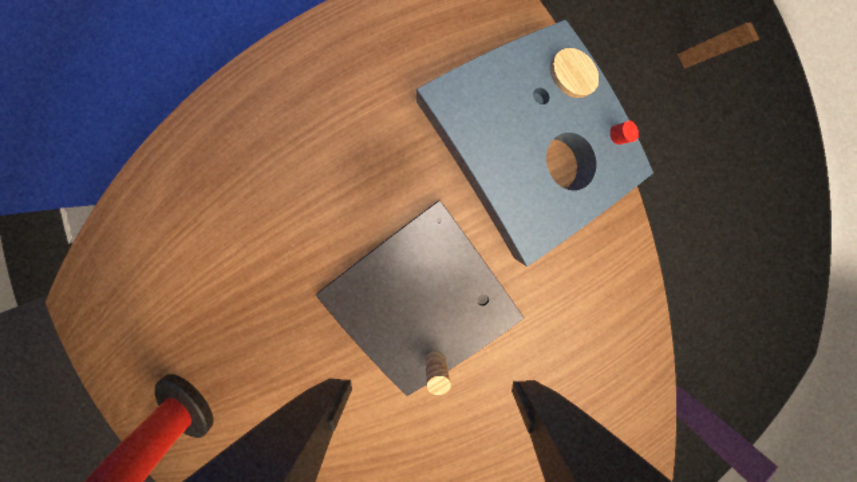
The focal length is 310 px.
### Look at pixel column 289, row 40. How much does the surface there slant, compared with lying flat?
0 degrees.

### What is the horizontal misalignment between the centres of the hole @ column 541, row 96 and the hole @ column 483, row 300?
16.9 centimeters.

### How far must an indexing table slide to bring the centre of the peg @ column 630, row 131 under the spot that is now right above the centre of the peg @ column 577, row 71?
6.2 centimeters.

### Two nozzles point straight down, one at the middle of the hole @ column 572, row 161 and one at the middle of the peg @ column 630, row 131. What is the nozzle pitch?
5.3 centimeters.

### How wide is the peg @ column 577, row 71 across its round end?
4.2 centimeters.

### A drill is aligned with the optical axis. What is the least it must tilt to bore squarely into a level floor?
8 degrees.

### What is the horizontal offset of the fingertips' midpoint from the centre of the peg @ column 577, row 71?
22.7 centimeters.

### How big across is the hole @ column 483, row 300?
1.0 centimeters.

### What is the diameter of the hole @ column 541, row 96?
1.4 centimeters.

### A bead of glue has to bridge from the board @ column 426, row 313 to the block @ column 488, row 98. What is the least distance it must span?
2.3 centimeters.

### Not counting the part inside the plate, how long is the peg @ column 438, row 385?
4.0 centimeters.

